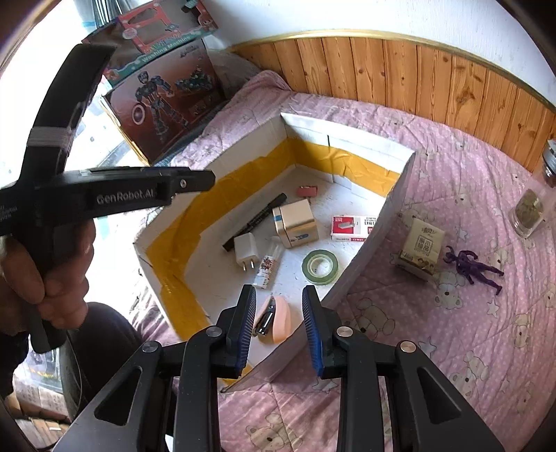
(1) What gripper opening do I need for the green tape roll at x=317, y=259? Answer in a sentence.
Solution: I'd estimate 4.8 cm.
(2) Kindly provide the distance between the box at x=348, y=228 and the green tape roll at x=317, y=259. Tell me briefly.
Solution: Approximately 6.1 cm.
